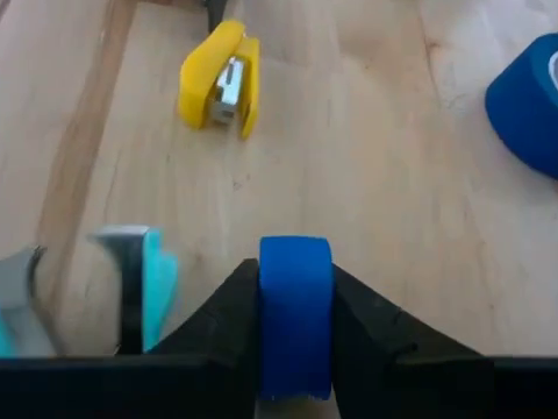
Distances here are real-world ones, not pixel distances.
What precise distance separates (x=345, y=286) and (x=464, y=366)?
4.7 cm

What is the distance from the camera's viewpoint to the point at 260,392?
0.283 ft

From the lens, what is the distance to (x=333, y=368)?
0.283 ft

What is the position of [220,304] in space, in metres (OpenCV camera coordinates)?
(-0.012, 0.020, 0.078)

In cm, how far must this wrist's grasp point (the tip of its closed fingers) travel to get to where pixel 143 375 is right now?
7.7

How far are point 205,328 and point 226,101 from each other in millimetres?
78

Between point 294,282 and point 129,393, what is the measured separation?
0.181 ft

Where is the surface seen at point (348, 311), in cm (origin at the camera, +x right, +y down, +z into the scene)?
(1.4, 2.1, 7.8)

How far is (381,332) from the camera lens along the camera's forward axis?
2.64 inches

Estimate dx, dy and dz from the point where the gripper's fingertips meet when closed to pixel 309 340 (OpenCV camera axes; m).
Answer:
(0.004, 0.010, -0.023)

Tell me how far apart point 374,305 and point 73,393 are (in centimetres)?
5.9

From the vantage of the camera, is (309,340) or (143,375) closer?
(143,375)

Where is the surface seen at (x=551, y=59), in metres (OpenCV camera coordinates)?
(0.111, -0.061, 0.161)

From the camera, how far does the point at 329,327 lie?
86 millimetres

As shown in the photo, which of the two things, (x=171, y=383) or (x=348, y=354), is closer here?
(x=171, y=383)

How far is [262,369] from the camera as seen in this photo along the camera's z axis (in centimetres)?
8.5

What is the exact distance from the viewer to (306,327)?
86 millimetres

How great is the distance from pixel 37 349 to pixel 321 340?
0.066m

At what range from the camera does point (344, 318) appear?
79 mm

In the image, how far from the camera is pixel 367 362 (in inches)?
2.63

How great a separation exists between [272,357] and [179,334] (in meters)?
0.029

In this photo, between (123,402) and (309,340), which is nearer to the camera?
(123,402)

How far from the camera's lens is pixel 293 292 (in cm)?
8.7
